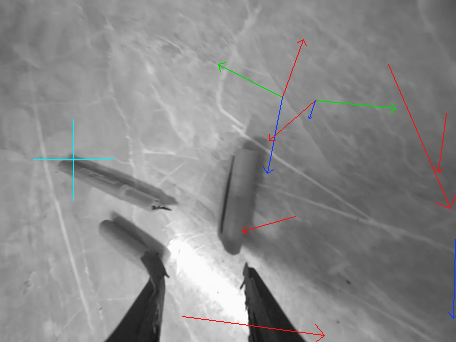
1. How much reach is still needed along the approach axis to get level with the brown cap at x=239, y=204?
3.0 centimeters
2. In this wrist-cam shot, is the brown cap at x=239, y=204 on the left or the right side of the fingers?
Right
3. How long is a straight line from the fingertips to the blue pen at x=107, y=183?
10.3 centimeters
